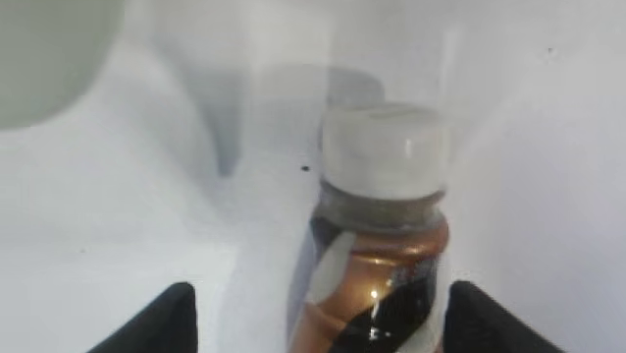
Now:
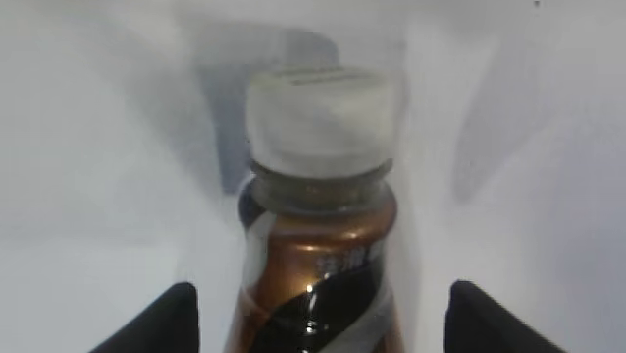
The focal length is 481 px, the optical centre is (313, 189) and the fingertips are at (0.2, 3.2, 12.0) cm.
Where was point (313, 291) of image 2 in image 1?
[376, 300]
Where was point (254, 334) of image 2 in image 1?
[329, 343]
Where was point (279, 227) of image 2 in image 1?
[356, 242]
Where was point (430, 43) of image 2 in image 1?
[462, 86]
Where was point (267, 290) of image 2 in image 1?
[343, 300]
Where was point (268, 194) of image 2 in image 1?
[342, 214]
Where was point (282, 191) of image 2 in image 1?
[356, 211]
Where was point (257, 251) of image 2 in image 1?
[332, 266]
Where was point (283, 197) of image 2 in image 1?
[357, 216]
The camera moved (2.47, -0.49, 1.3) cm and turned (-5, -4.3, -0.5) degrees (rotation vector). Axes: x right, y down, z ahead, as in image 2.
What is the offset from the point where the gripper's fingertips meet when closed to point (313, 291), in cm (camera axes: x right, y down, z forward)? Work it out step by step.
Same point in image 1: (376, 300)
Lens distortion: small
With the camera's turn undone = (376, 300) rotated by (5, 4.3, 0.5) degrees = (411, 258)
Disparity in x = 411 - 313 = 98 px
Pixels from centre = 411 - 313 = 98 px
Depth = (focal length * move right - pixels from centre * move ahead) / disparity = (481 * 2.47 - 98 * 1.3) / 98 = (1188.07 - 127.4) / 98 = 1060.67 / 98 = 10.8 cm
Right of the camera = (x - centre x) * depth / focal length = (313 - 313) * 10.8 / 481 = 0.0 cm
Down from the camera = (y - centre y) * depth / focal length = (291 - 189) * 10.8 / 481 = 2.3 cm
Offset = (right, down, depth) - fingertips = (0.0, 2.3, 10.8) - (0.2, 3.2, 12.0) = (-0.2, -0.9, -1.2) cm
Between the fingers? maybe
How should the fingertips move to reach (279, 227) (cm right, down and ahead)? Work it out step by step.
Same point in image 1: (356, 242)
Lens distortion: small
With the camera's turn undone = (356, 242) rotated by (5, 4.3, 0.5) degrees = (392, 201)
Disparity in x = 392 - 279 = 113 px
Pixels from centre = 392 - 313 = 79 px
Depth = (focal length * move right - pixels from centre * move ahead) / disparity = (481 * 2.47 - 79 * 1.3) / 113 = (1188.07 - 102.7) / 113 = 1085.37 / 113 = 9.6 cm
Right of the camera = (x - centre x) * depth / focal length = (279 - 313) * 9.6 / 481 = -0.7 cm
Down from the camera = (y - centre y) * depth / focal length = (227 - 189) * 9.6 / 481 = 0.8 cm
Offset = (right, down, depth) - fingertips = (-0.7, 0.8, 9.6) - (0.2, 3.2, 12.0) = (-0.9, -2.4, -2.4) cm
Between the fingers? no
